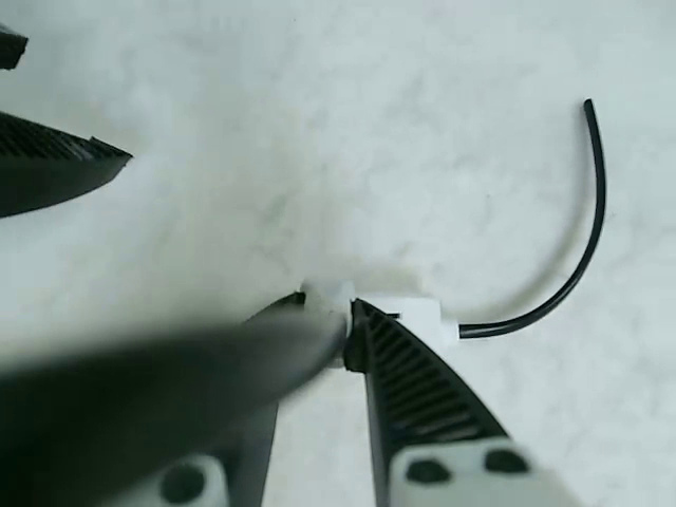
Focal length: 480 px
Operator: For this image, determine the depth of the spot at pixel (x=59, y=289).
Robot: 179 millimeters
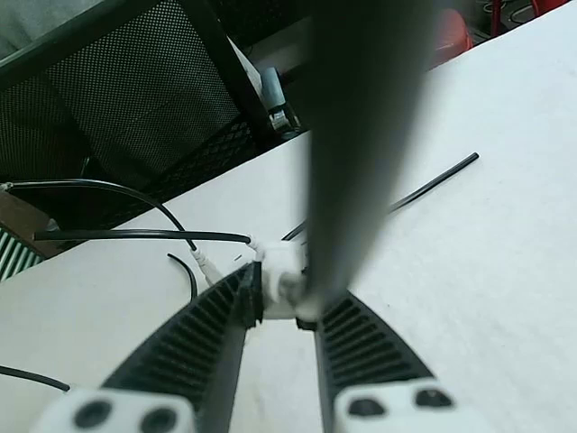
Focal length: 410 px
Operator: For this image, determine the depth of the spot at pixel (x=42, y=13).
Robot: 527 millimeters
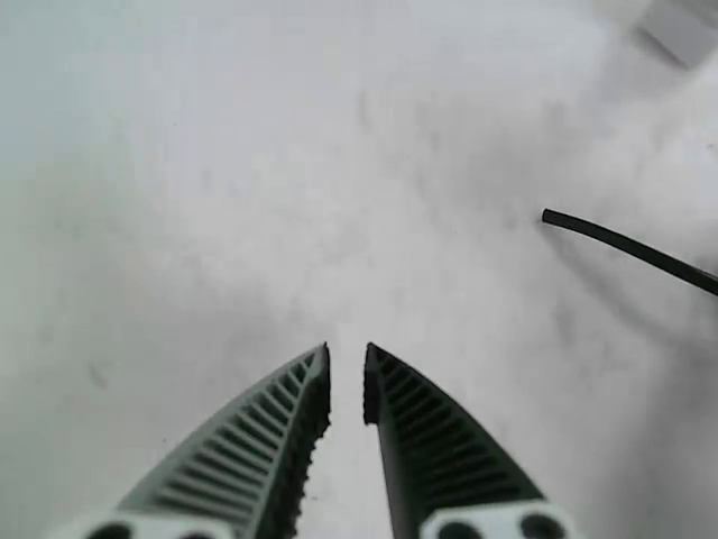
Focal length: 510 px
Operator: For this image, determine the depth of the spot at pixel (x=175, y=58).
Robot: 181 millimeters
